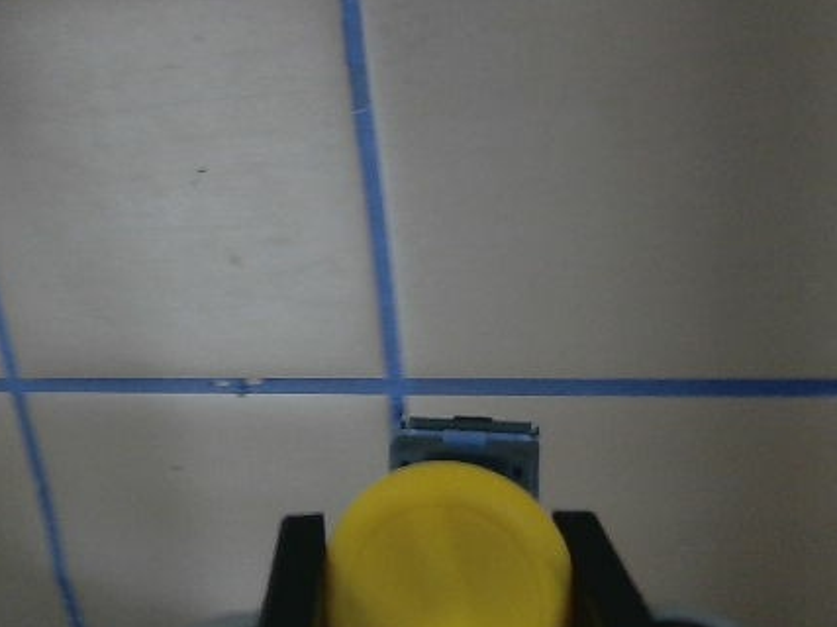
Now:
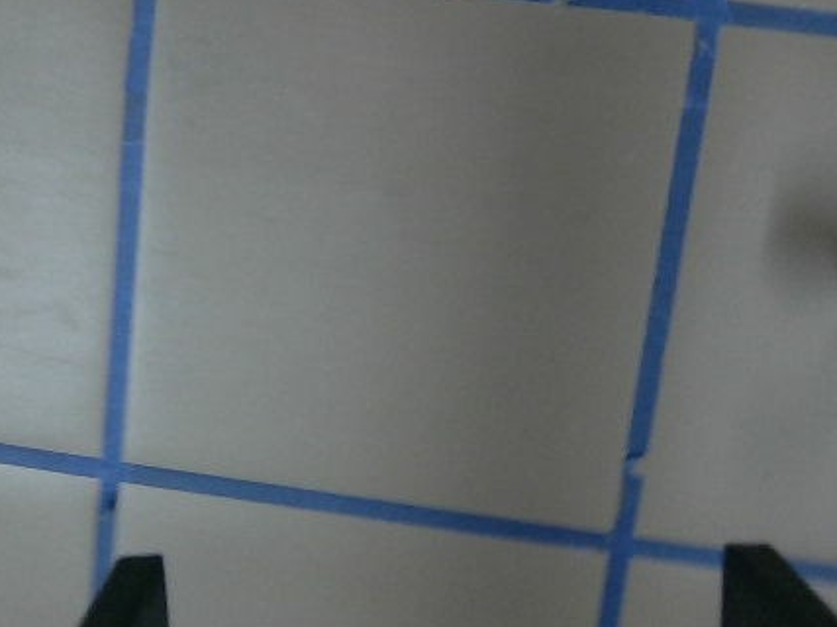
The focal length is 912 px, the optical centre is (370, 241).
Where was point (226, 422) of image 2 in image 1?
[488, 333]
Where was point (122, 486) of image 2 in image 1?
[407, 398]
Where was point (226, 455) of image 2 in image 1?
[493, 361]
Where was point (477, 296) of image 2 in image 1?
[701, 186]
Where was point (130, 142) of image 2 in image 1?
[359, 109]
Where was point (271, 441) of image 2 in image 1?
[531, 343]
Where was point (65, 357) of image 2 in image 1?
[341, 301]
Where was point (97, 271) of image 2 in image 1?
[352, 225]
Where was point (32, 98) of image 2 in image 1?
[268, 89]
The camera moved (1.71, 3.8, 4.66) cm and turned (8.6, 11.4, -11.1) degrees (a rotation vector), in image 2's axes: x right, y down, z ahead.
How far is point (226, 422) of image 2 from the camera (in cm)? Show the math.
Same point in image 1: (488, 333)
Lens distortion: small
Corrected for the turn = (488, 333) rotated by (-8.6, -11.4, 11.1) degrees = (273, 477)
Disparity in y = 477 - 422 = 55 px
Pixels from centre = 477 - 241 = 236 px
Depth = (focal length * move down - pixels from centre * move ahead) / disparity = (912 * 3.8 - 236 * 4.66) / 55 = (3465.6 - 1099.76) / 55 = 2365.84 / 55 = 43.0 cm
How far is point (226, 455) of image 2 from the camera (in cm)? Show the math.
Same point in image 1: (493, 361)
Lens distortion: small
Corrected for the turn = (493, 361) rotated by (-8.6, -11.4, 11.1) degrees = (273, 507)
Disparity in y = 507 - 455 = 52 px
Pixels from centre = 507 - 241 = 266 px
Depth = (focal length * move down - pixels from centre * move ahead) / disparity = (912 * 3.8 - 266 * 4.66) / 52 = (3465.6 - 1239.56) / 52 = 2226.04 / 52 = 42.8 cm
